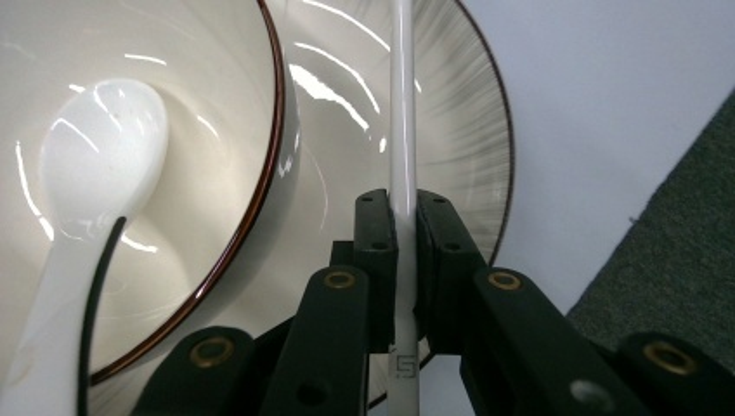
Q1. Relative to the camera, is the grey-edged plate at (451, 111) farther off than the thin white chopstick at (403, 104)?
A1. Yes

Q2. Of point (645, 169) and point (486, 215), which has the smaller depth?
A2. point (486, 215)

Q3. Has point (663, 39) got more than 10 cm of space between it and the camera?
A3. Yes

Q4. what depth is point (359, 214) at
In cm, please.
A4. 9.2

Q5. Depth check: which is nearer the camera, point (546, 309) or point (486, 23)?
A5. point (546, 309)

